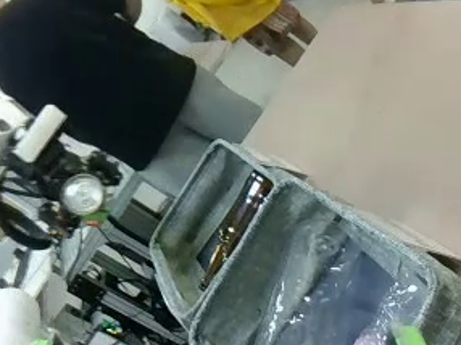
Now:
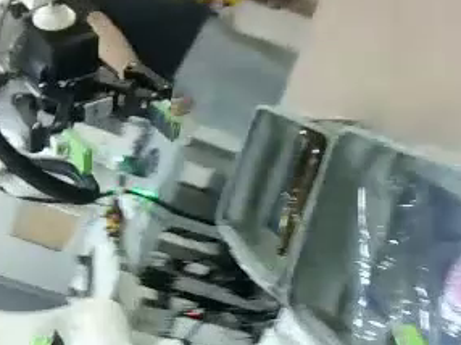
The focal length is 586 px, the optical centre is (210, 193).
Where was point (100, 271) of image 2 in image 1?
[33, 269]
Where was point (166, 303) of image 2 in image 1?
[90, 316]
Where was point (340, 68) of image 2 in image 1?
[305, 121]
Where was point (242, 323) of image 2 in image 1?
out of view
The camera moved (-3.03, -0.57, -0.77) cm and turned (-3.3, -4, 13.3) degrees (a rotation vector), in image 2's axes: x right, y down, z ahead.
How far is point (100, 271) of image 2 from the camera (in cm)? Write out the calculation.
Match in image 1: (33, 269)
Lens distortion: too large to triangulate
Depth by eye ≈ 255.9 cm
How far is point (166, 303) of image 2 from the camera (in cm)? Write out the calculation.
Match in image 1: (90, 316)
Lens distortion: small
With the camera's turn undone = (90, 316) rotated by (3.3, 4, -13.3) degrees = (160, 299)
Shift in x = 160 - 166 = -6 px, too small to triangulate
Depth by eye ≈ 250.6 cm
